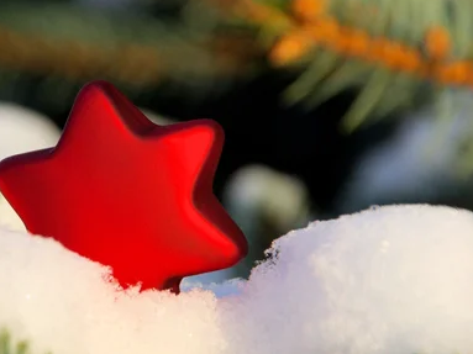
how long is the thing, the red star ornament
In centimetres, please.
6.2 cm.
